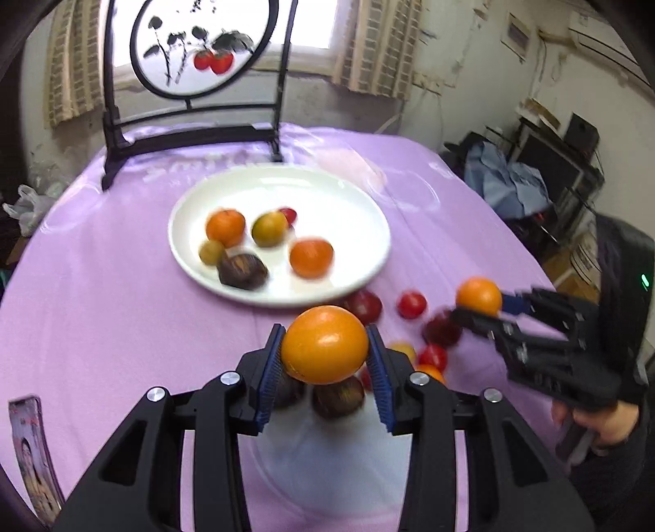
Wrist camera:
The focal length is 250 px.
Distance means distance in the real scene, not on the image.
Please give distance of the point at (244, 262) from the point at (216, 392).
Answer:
about 16.4 centimeters
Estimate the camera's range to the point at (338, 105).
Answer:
about 97.0 centimeters
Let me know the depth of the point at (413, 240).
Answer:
about 34.3 centimeters
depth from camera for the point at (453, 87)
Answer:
about 94.4 centimeters
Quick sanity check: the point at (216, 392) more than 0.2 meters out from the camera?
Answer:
no
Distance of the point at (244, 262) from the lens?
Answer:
about 22.0 centimeters
